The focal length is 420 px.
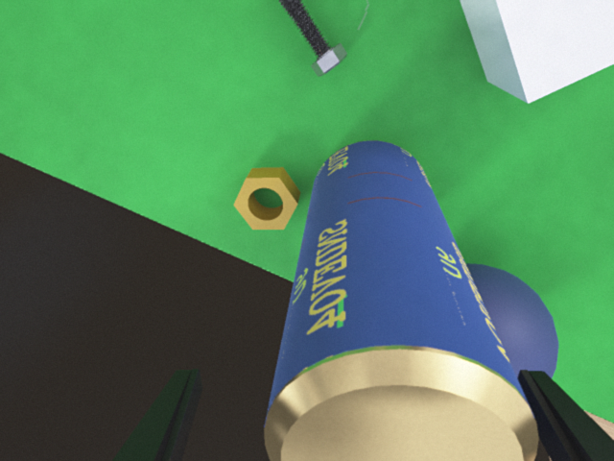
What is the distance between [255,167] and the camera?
196 mm

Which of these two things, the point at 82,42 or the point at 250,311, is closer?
the point at 82,42

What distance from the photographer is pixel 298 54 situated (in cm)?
17.1

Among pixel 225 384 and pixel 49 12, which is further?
pixel 225 384

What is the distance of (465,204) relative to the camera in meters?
0.196

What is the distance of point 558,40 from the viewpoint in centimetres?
12.2

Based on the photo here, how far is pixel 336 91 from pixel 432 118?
1.68 inches

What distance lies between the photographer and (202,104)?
18.5cm

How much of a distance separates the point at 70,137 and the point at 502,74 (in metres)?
0.187

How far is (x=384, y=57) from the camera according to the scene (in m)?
0.169

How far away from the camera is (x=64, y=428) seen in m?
0.417

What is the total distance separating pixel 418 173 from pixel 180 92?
0.354 feet

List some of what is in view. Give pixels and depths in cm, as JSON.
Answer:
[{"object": "can", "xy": [389, 330], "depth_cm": 7.5}, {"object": "nut", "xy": [264, 213], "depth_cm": 19.9}, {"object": "bolt", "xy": [315, 37], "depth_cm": 15.9}]

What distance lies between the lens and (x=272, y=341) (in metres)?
0.640

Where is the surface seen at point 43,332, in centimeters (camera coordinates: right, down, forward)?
(-30.8, 11.9, 48.9)

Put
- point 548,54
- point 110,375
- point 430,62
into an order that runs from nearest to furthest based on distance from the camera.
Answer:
1. point 548,54
2. point 430,62
3. point 110,375

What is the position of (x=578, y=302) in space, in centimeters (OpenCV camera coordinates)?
(14.0, 3.7, 21.5)
